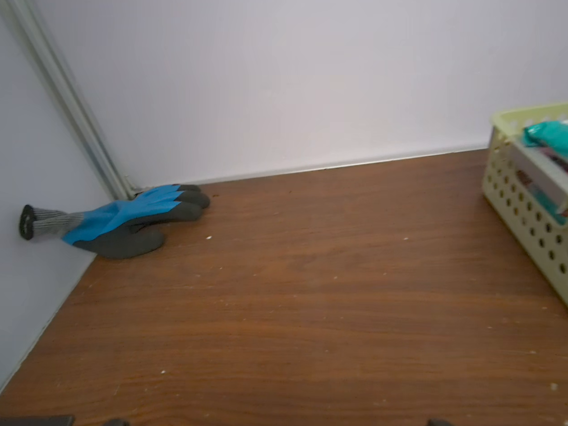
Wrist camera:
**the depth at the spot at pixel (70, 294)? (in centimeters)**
34.5

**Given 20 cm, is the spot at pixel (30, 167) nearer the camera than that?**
Nope

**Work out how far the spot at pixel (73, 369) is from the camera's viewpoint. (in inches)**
10.4

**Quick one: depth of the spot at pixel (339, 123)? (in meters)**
0.502

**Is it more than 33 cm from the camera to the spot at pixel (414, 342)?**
Nope

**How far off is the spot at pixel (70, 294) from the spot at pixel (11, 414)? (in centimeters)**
13.0

